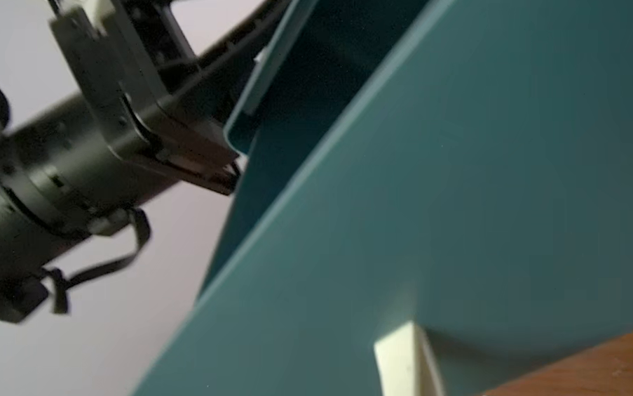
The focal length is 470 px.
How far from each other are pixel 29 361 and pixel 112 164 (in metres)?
0.549

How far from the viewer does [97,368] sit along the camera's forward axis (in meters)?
0.705

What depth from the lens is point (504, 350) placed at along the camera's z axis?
96mm

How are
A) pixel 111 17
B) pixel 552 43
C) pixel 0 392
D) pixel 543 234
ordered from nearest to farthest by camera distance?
pixel 552 43
pixel 543 234
pixel 111 17
pixel 0 392

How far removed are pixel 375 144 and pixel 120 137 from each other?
169 mm

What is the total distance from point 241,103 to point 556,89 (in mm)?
167

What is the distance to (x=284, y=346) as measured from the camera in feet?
0.361

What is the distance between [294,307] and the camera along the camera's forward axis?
0.099 meters

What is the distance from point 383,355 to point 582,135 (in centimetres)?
6.2

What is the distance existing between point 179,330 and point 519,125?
0.089 meters

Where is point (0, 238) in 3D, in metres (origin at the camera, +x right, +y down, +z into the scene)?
(-0.136, 0.016, 0.253)

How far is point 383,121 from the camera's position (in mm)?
61

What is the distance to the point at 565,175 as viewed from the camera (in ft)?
0.196

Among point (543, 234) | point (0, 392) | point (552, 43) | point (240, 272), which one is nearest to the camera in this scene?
point (552, 43)

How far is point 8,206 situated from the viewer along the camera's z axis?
0.818 ft

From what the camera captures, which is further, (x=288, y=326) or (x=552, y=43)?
(x=288, y=326)

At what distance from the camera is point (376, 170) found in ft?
0.224

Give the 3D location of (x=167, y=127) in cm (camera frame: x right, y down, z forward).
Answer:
(-5.5, -2.6, 20.5)

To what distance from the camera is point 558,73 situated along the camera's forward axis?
0.161 ft

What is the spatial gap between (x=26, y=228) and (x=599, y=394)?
0.972 ft

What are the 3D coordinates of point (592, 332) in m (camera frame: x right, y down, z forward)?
(0.056, 0.026, 0.086)

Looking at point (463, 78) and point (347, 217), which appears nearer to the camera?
point (463, 78)

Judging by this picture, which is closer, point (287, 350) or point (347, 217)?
point (347, 217)
